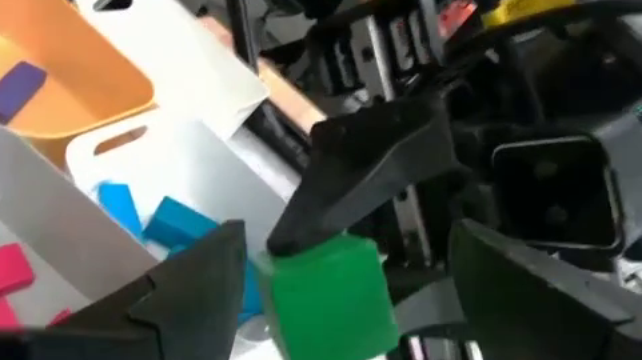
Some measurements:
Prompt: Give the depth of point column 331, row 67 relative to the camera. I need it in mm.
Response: 197

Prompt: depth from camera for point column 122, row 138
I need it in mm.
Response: 357

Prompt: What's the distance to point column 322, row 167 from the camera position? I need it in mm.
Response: 169

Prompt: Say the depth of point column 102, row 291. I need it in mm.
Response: 299

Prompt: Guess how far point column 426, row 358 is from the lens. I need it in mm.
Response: 201

